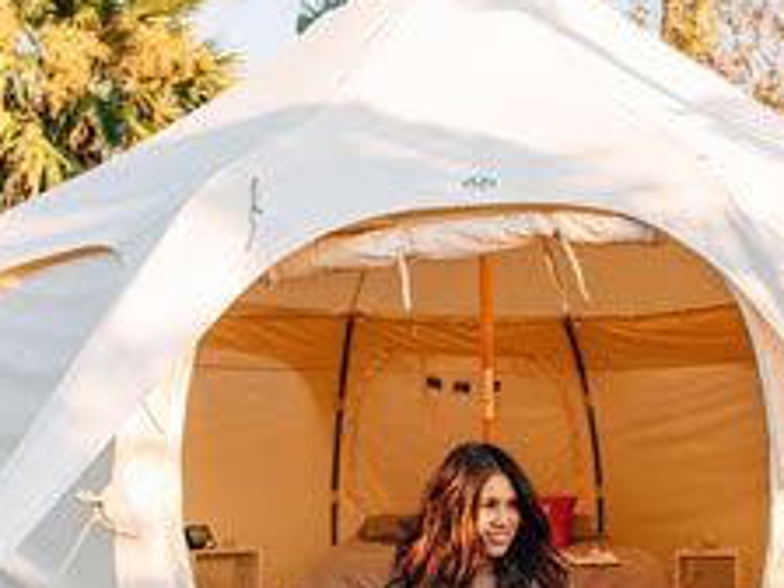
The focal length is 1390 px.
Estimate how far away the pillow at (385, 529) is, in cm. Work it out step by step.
Opposite edges: (357, 528), (412, 529)
Physical size ≈ 27.3 cm
Size in pixels = √((412 − 357)² + (529 − 528)²) = 55 px
Depth = focal length × physical size ÷ size in pixels = 1390 × 27.3 ÷ 55 = 689.9 cm
